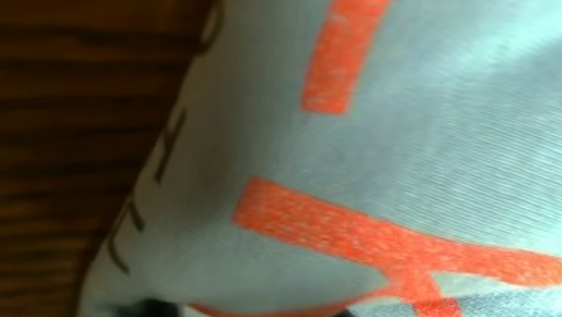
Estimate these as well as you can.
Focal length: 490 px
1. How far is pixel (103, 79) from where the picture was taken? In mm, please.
Roughly 77 mm
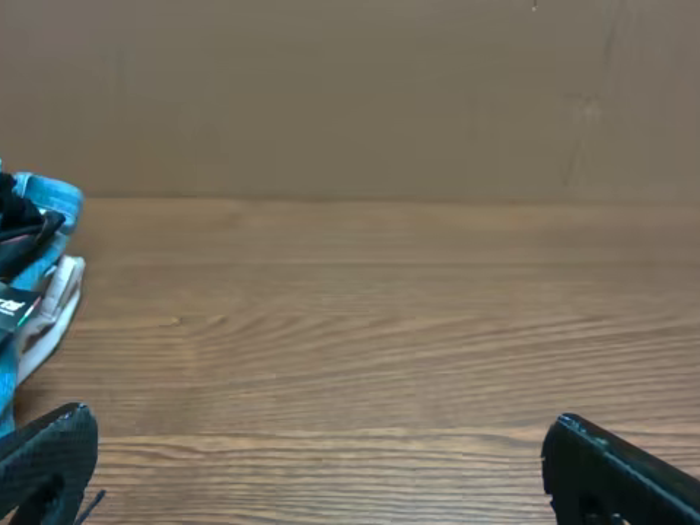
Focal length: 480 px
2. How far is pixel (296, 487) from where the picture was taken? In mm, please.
Roughly 264 mm
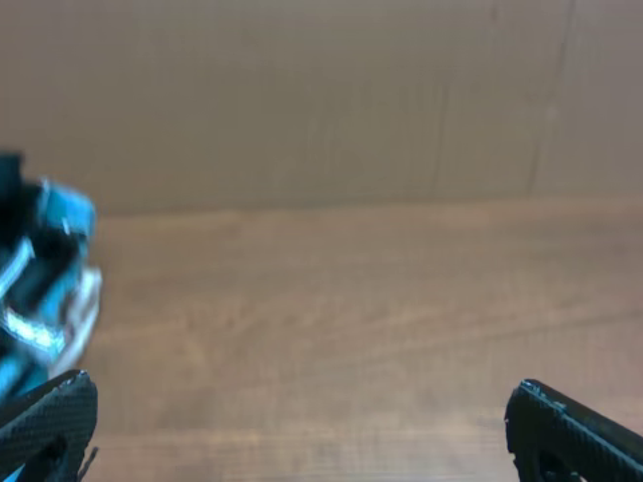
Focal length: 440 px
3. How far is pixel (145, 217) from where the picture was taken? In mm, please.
Roughly 602 mm
